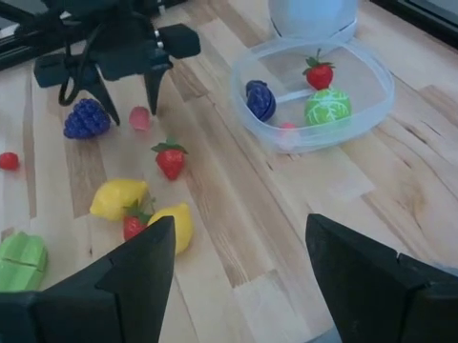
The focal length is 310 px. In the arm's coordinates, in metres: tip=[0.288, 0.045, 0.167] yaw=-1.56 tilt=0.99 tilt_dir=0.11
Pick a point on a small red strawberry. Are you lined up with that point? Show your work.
Small red strawberry: pixel (171, 151)
Going straight down, the gripper lands at: (258, 325)
Offset right in the image ~ -0.081 m
Offset up in the image ~ 0.178 m
Image right, in the arm's axes = (cos(yaw), sin(yaw)) = (cos(-1.56), sin(-1.56)) = (0.011, -1.000)
Image up, in the arm's axes = (-sin(yaw), cos(yaw)) = (1.000, 0.011)
Move = offset right * image right + offset up * image up = -0.081 * (0.011, -1.000) + 0.178 * (1.000, 0.011) = (0.177, 0.083) m
Goal = tip + move = (0.288, 0.045) + (0.177, 0.083) = (0.465, 0.128) m
Distance to move = sqrt(0.177**2 + 0.083**2) = 0.195 m
Lined up (within 0.02 m)? 0.195 >= 0.02, so no
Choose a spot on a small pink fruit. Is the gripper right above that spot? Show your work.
Small pink fruit: pixel (139, 120)
Going straight down, the gripper lands at: (258, 325)
Offset right in the image ~ -0.134 m
Offset up in the image ~ 0.250 m
Image right, in the arm's axes = (cos(yaw), sin(yaw)) = (cos(-1.56), sin(-1.56)) = (0.011, -1.000)
Image up, in the arm's axes = (-sin(yaw), cos(yaw)) = (1.000, 0.011)
Move = offset right * image right + offset up * image up = -0.134 * (0.011, -1.000) + 0.250 * (1.000, 0.011) = (0.249, 0.137) m
Goal = tip + move = (0.288, 0.045) + (0.249, 0.137) = (0.537, 0.182) m
Distance to move = sqrt(0.249**2 + 0.137**2) = 0.284 m
Lined up (within 0.02 m)? 0.284 >= 0.02, so no
